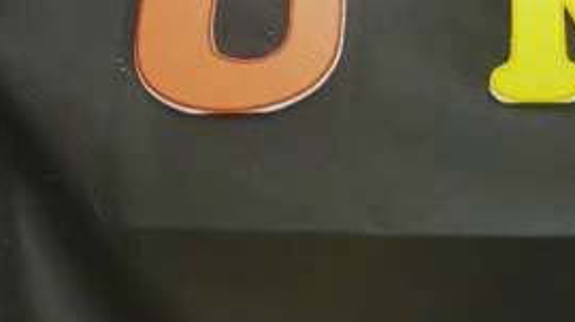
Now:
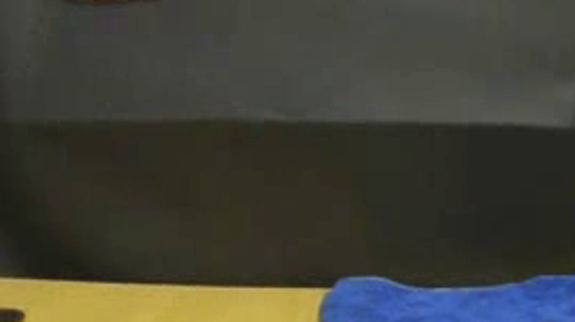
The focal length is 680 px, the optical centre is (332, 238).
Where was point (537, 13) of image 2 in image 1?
out of view
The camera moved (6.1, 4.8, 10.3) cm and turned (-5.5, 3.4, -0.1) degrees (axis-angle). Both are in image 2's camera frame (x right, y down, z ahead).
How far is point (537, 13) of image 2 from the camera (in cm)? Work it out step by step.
Same point in image 1: out of view, so can't triangulate
Estimated depth ≈ 63.0 cm
